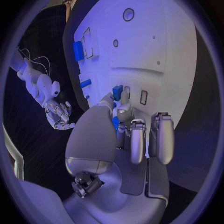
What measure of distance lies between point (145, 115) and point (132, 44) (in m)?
0.117

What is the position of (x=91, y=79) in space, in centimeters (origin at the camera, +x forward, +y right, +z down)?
(20.6, -7.6, -9.3)

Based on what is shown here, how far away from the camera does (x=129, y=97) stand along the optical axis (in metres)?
0.137

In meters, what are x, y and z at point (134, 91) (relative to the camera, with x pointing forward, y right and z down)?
(0.122, 0.043, -0.033)

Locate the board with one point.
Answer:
(154, 42)

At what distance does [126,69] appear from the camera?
0.118 m

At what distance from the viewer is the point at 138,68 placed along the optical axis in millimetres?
94

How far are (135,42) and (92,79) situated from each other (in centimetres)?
16.8

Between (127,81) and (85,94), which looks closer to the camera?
(127,81)

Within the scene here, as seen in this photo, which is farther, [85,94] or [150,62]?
[85,94]

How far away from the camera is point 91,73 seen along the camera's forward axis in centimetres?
19.3

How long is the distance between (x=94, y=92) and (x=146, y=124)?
0.637 ft

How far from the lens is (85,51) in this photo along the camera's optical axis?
0.167 meters

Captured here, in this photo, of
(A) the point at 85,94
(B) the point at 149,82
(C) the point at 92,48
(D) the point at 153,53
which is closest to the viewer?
(D) the point at 153,53

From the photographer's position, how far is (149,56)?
0.073 meters

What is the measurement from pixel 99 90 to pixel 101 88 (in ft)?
0.047

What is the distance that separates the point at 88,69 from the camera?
8.57 inches

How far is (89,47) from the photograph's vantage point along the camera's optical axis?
0.134 metres
